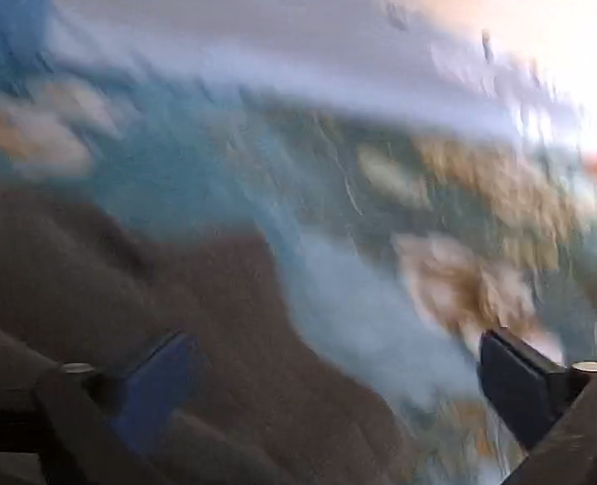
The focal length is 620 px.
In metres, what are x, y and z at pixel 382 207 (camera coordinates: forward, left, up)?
(0.543, -0.075, 0.031)

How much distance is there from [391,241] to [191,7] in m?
0.358

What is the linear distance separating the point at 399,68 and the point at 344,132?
205mm

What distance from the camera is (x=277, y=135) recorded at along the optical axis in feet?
1.899

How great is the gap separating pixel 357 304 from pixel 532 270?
0.244 metres

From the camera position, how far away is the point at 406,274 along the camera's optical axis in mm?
458

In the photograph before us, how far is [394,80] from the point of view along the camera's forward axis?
2.447ft

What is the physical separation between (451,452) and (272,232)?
0.197m

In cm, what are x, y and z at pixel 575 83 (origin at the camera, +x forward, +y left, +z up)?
(226.4, -111.9, 63.4)

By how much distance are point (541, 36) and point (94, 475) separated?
8.904 ft

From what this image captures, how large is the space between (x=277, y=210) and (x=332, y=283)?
8.0cm

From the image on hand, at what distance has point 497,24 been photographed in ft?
8.488

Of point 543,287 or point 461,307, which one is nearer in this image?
point 461,307

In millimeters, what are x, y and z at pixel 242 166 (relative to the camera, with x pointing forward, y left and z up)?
(496, 46, 61)

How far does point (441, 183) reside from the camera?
652 millimetres

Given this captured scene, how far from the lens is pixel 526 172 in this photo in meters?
0.833

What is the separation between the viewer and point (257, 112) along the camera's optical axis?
605mm

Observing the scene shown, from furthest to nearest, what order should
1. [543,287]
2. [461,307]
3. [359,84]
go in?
1. [359,84]
2. [543,287]
3. [461,307]

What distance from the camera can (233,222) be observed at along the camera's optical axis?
425 mm

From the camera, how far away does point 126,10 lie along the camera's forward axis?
22.09 inches

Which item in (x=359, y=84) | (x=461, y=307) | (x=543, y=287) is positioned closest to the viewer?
(x=461, y=307)

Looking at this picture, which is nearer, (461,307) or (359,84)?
(461,307)
